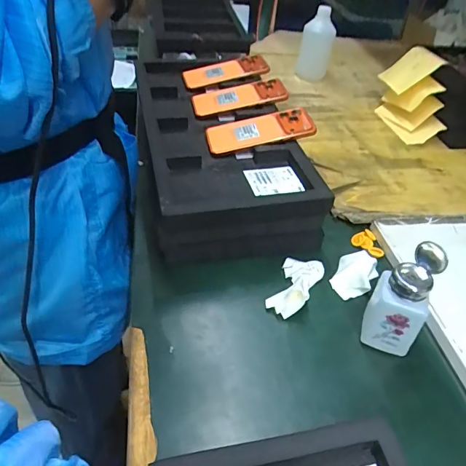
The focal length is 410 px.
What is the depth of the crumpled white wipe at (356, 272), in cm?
54.5
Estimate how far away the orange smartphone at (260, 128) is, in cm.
63.1
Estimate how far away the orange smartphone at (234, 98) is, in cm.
71.9
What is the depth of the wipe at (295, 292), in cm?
51.8
